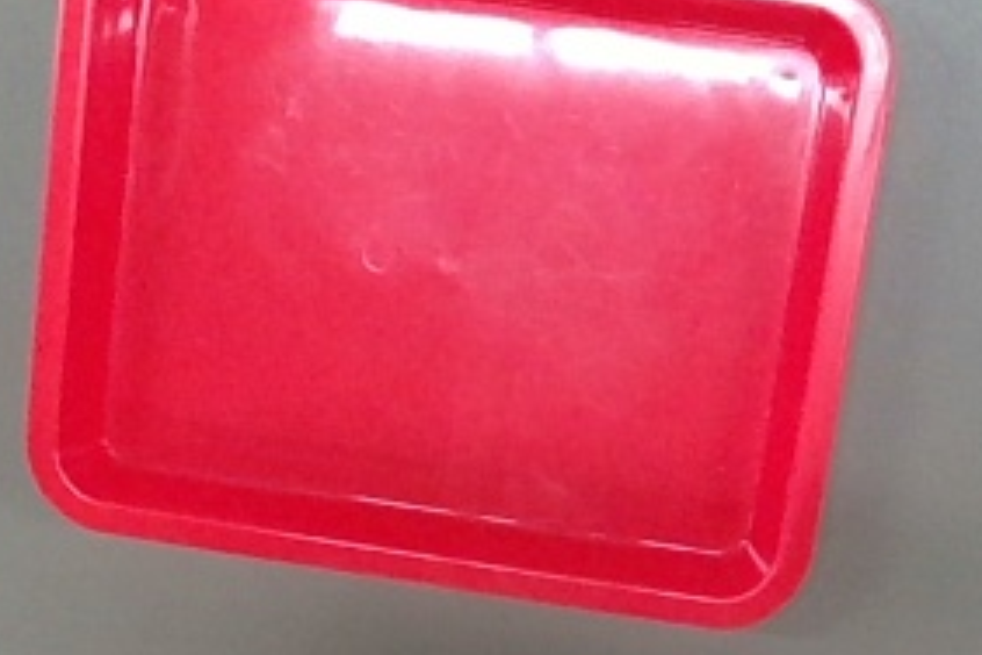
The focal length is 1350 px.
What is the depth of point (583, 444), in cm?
58.0
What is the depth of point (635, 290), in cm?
56.8
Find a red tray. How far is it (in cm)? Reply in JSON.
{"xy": [454, 242], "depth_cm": 57.1}
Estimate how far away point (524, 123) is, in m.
0.56
